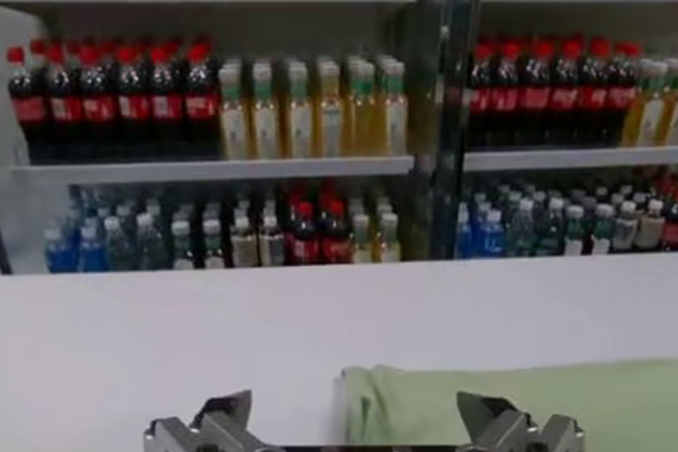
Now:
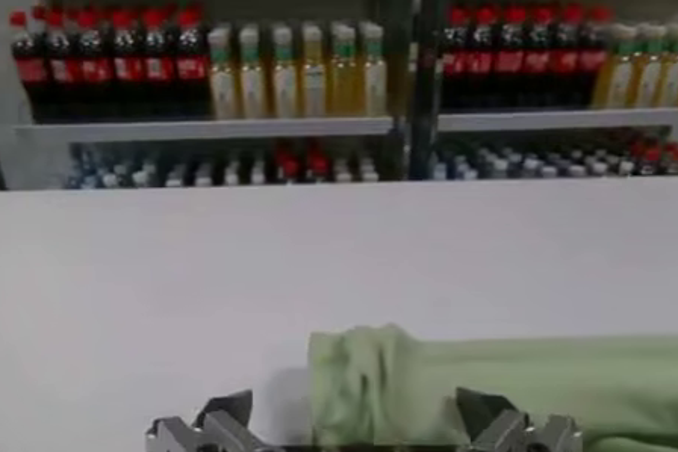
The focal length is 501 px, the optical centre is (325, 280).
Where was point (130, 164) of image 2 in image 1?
[133, 204]
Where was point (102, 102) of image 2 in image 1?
[104, 141]
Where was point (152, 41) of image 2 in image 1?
[159, 78]
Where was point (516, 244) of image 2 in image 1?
[629, 358]
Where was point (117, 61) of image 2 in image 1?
[121, 99]
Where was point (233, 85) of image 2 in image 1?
[245, 124]
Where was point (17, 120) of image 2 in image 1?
[13, 161]
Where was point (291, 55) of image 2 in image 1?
[306, 92]
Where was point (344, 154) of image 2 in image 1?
[359, 192]
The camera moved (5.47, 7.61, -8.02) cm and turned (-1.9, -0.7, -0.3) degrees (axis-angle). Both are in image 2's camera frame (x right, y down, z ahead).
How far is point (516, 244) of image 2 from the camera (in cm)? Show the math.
Same point in image 1: (629, 358)
Lens distortion: small
Corrected for the turn = (629, 358) rotated by (1.9, 0.7, 0.3) degrees = (636, 343)
Shift in x = 636 − 516 = 120 px
Pixels from centre = 636 − 325 = 311 px
Depth = (focal length × move right − pixels from centre × move ahead) ÷ shift = (501 × 5.47 − 311 × (-8.02)) ÷ 120 = (2740.47 − (-2494.22)) ÷ 120 = 5234.69 ÷ 120 = 43.6 cm
